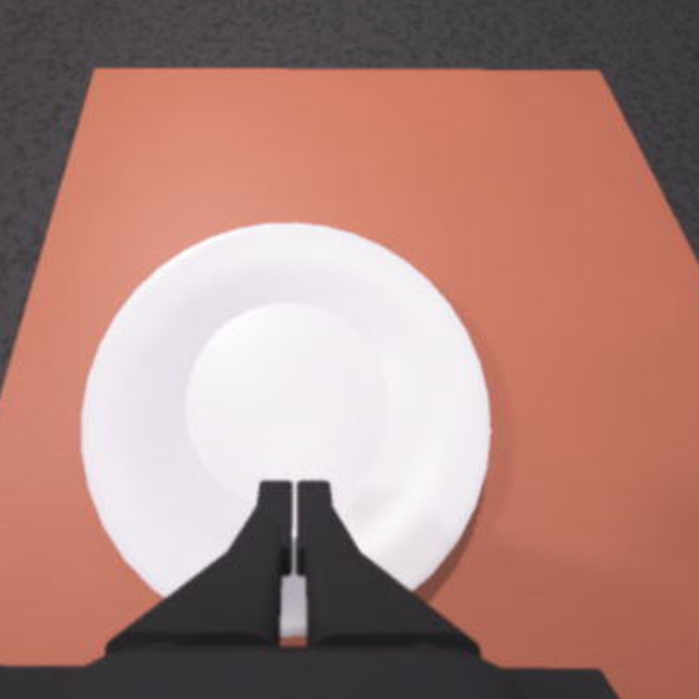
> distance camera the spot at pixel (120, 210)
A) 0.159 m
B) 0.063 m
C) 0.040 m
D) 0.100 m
A
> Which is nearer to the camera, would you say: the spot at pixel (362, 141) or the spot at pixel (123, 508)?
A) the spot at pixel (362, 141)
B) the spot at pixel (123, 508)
B
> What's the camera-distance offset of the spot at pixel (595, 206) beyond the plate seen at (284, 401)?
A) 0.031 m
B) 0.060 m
B
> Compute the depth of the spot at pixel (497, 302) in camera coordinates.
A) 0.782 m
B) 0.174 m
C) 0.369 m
B
